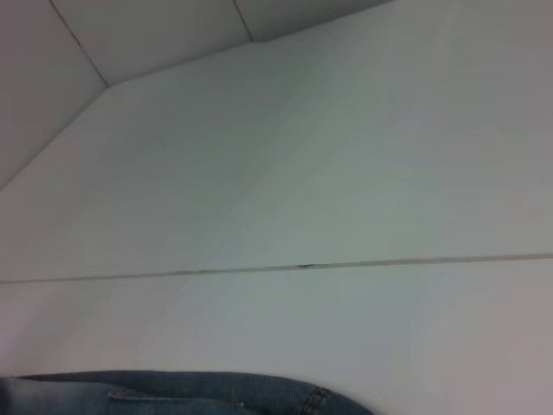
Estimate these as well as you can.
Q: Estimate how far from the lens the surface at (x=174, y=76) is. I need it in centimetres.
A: 104.8 centimetres
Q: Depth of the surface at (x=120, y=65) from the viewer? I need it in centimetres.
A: 112.1 centimetres
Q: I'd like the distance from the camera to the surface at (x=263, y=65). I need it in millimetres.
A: 882 millimetres
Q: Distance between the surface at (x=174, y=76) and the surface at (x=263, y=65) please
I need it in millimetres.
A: 247 millimetres
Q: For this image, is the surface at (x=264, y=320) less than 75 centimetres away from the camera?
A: Yes
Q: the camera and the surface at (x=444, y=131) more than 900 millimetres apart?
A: No
